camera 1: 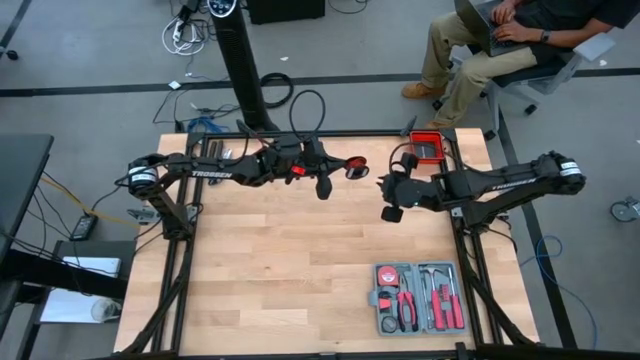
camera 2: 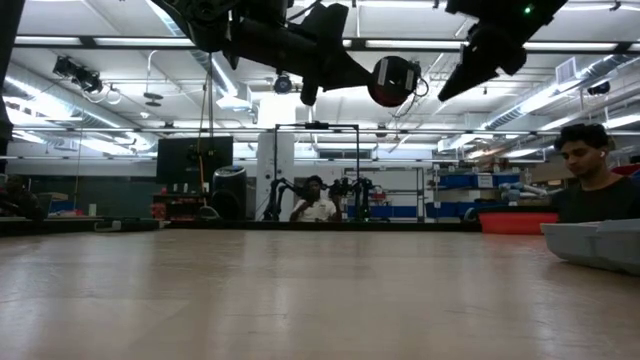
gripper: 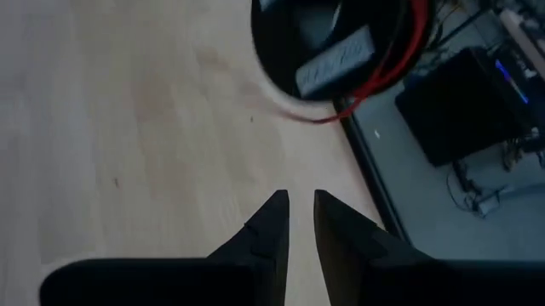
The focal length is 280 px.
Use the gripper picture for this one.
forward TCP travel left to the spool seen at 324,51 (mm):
14
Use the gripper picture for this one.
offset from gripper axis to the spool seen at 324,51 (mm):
right by 8; up by 56
